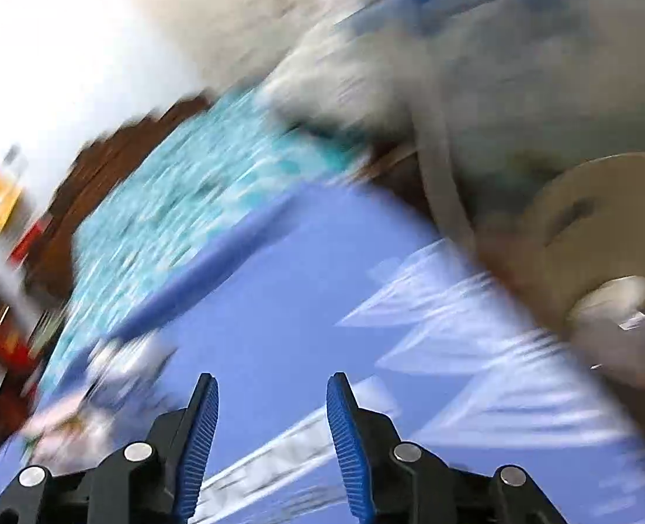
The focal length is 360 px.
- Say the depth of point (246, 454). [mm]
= 205
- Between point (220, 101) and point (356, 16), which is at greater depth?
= point (220, 101)
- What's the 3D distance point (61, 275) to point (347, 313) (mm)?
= 2238
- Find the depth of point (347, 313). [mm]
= 270
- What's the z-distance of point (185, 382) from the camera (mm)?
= 318
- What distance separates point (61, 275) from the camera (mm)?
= 1805
